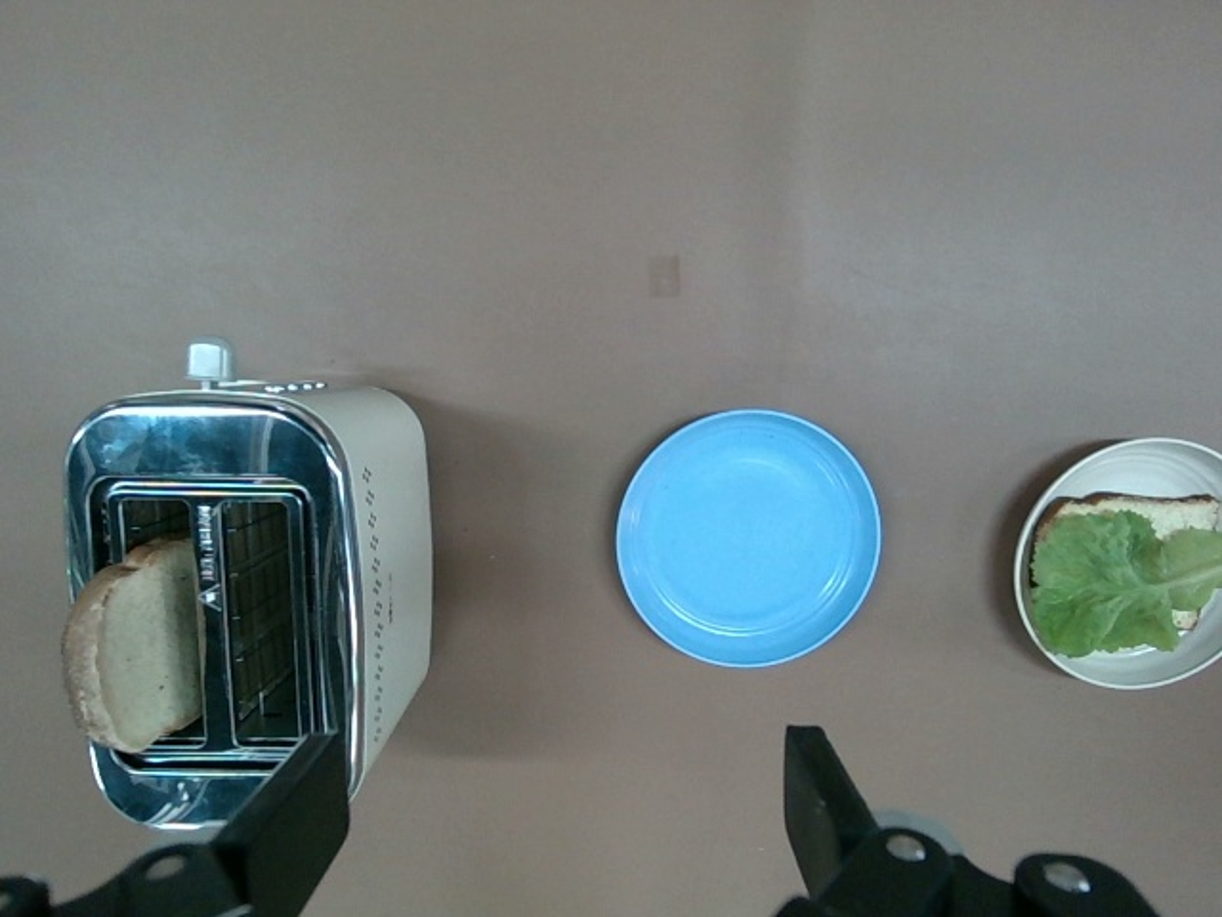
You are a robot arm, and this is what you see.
Q: If the green lettuce leaf at (1114, 581) were in the middle of the frame, which direction, left or right, would the camera turn to put the toaster at (294, 482) there instead?
A: Left
Q: Answer false or true: the green lettuce leaf at (1114, 581) is to the right of the toaster at (294, 482).
A: True
